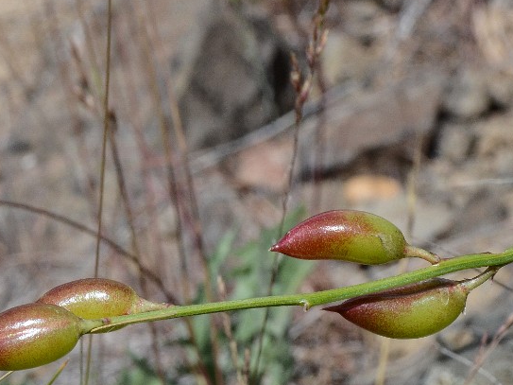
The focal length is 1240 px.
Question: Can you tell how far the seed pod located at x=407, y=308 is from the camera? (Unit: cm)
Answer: 17.6

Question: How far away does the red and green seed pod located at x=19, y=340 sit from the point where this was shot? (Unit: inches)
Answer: 6.6

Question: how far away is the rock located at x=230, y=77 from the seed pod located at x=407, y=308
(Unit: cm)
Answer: 45.5

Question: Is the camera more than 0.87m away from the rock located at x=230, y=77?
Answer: no

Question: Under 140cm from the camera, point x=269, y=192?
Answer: yes

